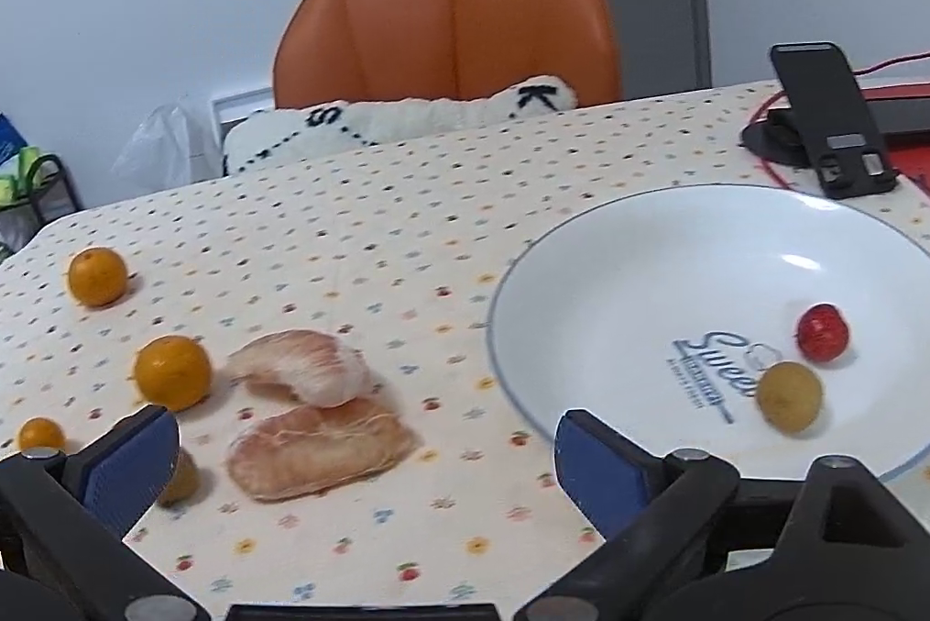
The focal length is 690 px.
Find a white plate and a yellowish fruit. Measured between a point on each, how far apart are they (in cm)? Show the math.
White plate: at (651, 311), depth ≈ 29.9 cm
Yellowish fruit: at (172, 369), depth ≈ 31.3 cm
Offset across the image ≈ 22.6 cm
Depth offset = 31.3 - 29.9 = 1.4 cm
Distance = √(offset across the image² + depth offset²) = √(22.6² + 1.4²) = 22.6 cm
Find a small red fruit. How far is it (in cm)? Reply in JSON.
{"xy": [825, 336], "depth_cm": 23.2}
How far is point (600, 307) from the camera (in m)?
0.304
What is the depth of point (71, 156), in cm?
190.7
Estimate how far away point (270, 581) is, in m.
0.227
